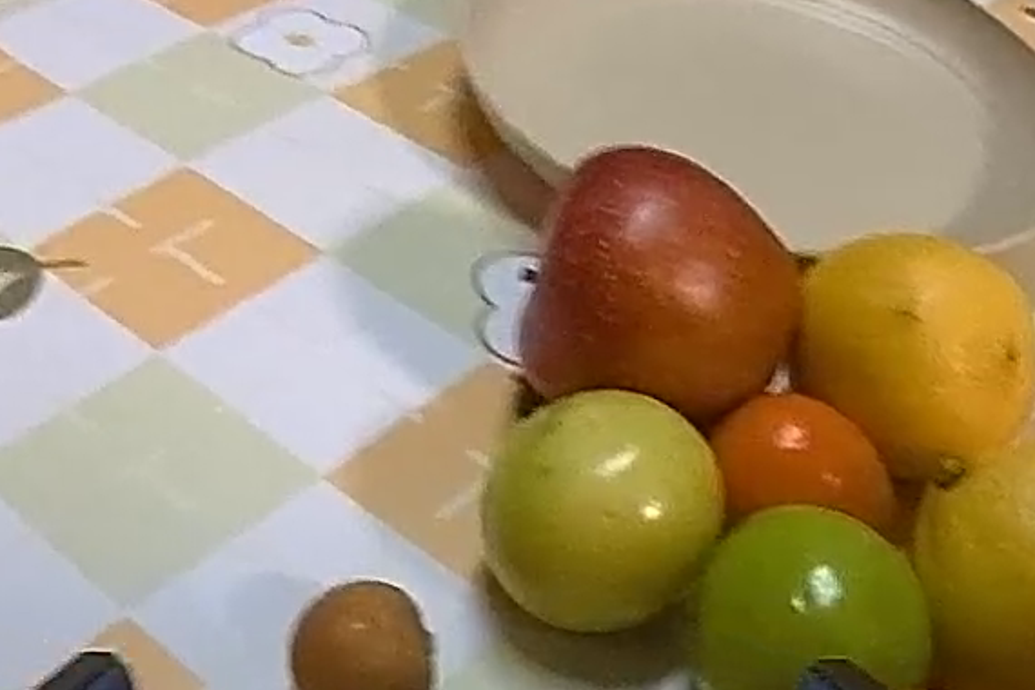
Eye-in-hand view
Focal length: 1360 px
Of the two, the beige plate and the brown fruit @ 663,284, the farther is the beige plate.
Edge to edge, the brown fruit @ 663,284 spans 5.7 centimeters.
